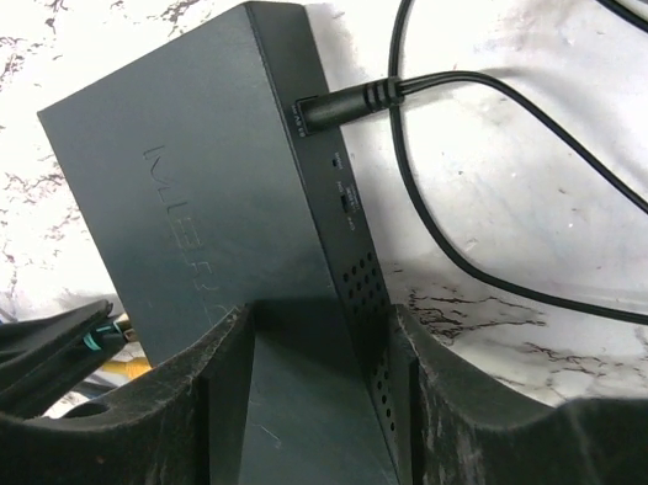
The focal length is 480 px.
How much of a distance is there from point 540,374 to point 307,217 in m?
0.081

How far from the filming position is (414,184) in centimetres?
13.4

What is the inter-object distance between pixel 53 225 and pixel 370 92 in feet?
0.623

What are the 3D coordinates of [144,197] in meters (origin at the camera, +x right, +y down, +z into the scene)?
(-0.056, -0.014, 0.153)

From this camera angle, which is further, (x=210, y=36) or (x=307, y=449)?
(x=307, y=449)

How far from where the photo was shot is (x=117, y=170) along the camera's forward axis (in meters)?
0.155

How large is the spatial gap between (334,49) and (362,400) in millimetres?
98

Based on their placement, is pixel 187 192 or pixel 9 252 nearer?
pixel 187 192

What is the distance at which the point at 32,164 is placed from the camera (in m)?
0.228

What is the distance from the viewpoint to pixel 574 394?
132 mm

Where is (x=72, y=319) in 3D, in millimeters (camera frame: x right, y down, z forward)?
(-110, 34, 214)

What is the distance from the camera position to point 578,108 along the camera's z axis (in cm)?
10.7

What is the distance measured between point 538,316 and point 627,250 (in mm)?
29

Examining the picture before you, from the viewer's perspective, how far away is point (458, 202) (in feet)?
0.425

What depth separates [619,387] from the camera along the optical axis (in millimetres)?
125

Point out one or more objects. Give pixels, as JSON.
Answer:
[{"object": "power cord", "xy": [352, 99]}]

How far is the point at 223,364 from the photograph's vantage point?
10.0 centimetres

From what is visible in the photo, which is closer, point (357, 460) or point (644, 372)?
point (644, 372)
